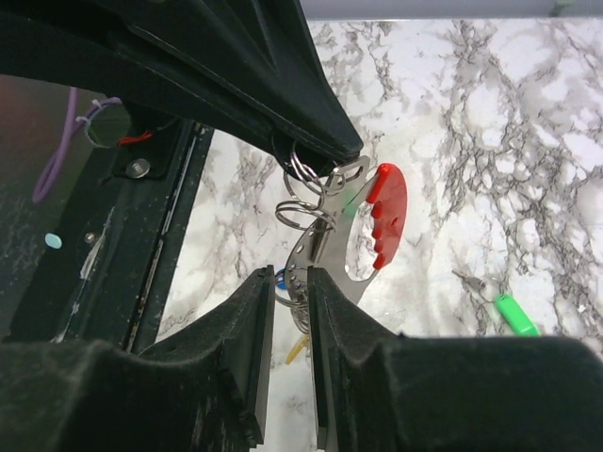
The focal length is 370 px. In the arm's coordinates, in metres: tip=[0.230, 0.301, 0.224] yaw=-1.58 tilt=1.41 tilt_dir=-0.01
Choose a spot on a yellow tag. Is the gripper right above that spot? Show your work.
Yellow tag: pixel (296, 350)
Where the gripper would land: (291, 285)
Gap right in the image ≈ -0.010 m
Gap up in the image ≈ 0.018 m, ignoring height (the point only appears below the landing spot because of the viewpoint)
Image right, in the arm's axes = (cos(yaw), sin(yaw)) = (cos(-1.58), sin(-1.58)) = (-0.009, -1.000)
Image up, in the arm's axes = (-sin(yaw), cos(yaw)) = (1.000, -0.009)
Move = gap right × image right + gap up × image up = -0.010 × (-0.009, -1.000) + 0.018 × (1.000, -0.009) = (0.018, 0.010) m
New position = tip + move = (0.230, 0.301) + (0.018, 0.010) = (0.248, 0.311) m
Length of the move = √(0.018² + 0.010²) = 0.021 m
Lined up (within 0.02 m)? 0.021 ≥ 0.02, so no
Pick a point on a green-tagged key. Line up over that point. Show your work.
Green-tagged key: pixel (507, 306)
Where the gripper would land: (291, 285)
Gap right in the image ≈ 0.186 m
Gap up in the image ≈ 0.051 m, ignoring height (the point only appears below the landing spot because of the viewpoint)
Image right, in the arm's axes = (cos(yaw), sin(yaw)) = (cos(-1.58), sin(-1.58)) = (-0.009, -1.000)
Image up, in the arm's axes = (-sin(yaw), cos(yaw)) = (1.000, -0.009)
Move = gap right × image right + gap up × image up = 0.186 × (-0.009, -1.000) + 0.051 × (1.000, -0.009) = (0.049, -0.186) m
New position = tip + move = (0.230, 0.301) + (0.049, -0.186) = (0.279, 0.115) m
Length of the move = √(0.049² + (-0.186)²) = 0.192 m
Lined up already (within 0.02 m)? 0.192 ≥ 0.02, so no
